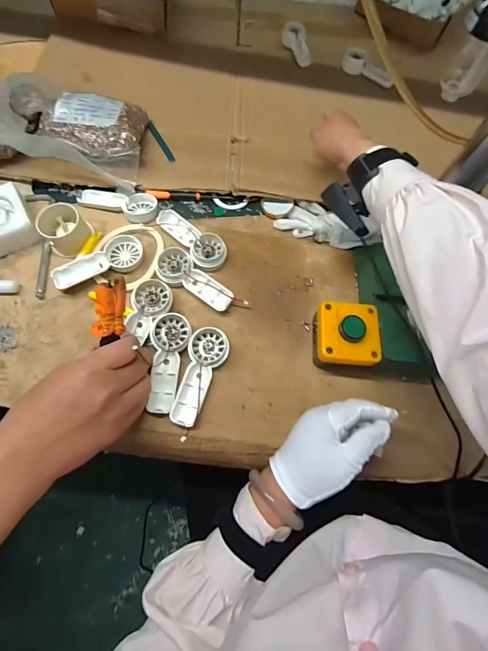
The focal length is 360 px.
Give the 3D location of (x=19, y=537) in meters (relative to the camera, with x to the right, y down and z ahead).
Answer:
(-0.543, 0.494, 0.992)

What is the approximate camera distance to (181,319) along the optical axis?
449 millimetres

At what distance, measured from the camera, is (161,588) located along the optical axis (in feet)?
1.266

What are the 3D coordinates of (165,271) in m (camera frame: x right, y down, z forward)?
(-0.101, -0.075, 0.460)

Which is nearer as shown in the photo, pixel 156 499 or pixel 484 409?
pixel 484 409

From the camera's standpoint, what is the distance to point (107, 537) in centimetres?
102.3

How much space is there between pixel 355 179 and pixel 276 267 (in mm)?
162

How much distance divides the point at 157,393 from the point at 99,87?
51.8 cm

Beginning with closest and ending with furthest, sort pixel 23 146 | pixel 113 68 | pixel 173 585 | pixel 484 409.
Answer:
pixel 484 409 < pixel 173 585 < pixel 23 146 < pixel 113 68

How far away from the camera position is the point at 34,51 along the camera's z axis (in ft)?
2.012

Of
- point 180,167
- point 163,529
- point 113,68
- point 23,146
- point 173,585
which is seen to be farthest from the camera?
point 163,529

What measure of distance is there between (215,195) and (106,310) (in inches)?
10.43

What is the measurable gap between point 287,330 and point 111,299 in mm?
219

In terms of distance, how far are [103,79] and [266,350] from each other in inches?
21.45

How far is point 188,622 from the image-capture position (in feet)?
1.190

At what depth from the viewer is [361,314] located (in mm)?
415

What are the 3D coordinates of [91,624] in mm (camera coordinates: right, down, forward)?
(-346, 664, 965)

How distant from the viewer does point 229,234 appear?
0.501 metres

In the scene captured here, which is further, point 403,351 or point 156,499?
point 156,499

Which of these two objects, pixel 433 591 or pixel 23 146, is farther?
pixel 23 146

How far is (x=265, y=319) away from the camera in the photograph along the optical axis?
46.6 centimetres

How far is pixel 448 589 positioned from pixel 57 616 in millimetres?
1028

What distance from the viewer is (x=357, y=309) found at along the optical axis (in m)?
0.418
